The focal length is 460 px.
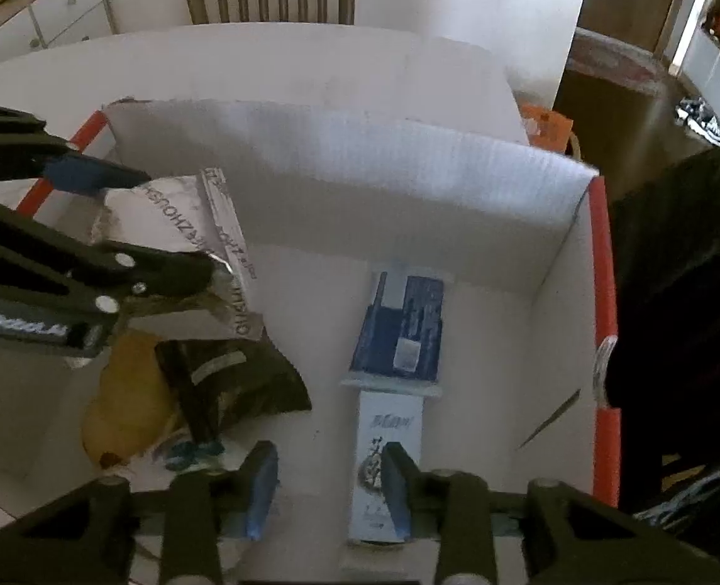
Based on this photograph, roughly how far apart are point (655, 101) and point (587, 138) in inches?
30.64

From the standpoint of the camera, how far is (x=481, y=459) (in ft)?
0.756

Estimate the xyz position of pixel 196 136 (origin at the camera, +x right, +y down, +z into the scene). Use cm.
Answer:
(-9.0, -9.0, 24.3)

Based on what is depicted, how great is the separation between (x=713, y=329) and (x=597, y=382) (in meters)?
0.416

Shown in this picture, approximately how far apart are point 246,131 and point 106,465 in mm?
187

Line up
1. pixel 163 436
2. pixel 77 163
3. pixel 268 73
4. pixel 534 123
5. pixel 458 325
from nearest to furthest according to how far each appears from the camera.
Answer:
pixel 77 163
pixel 163 436
pixel 458 325
pixel 268 73
pixel 534 123

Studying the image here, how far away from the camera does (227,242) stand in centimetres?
20.4

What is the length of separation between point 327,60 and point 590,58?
2.310 meters

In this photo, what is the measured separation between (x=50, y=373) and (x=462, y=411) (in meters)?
0.239

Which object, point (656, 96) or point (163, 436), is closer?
point (163, 436)

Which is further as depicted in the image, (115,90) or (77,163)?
(115,90)

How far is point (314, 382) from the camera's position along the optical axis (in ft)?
0.834

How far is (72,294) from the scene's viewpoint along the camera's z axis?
4.41 inches

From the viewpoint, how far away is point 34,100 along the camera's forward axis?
1.502ft

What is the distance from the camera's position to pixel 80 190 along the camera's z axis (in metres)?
0.183

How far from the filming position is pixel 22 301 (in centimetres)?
9.6

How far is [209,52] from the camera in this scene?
1.577 ft

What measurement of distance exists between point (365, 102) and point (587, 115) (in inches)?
70.84

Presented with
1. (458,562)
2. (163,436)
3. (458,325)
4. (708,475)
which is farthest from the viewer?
(708,475)

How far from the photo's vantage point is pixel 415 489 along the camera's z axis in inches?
3.84

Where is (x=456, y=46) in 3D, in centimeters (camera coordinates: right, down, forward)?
(11.6, -29.1, 49.1)

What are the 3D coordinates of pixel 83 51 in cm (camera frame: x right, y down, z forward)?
(-38.3, -36.0, 52.4)

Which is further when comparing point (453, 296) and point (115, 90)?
point (115, 90)
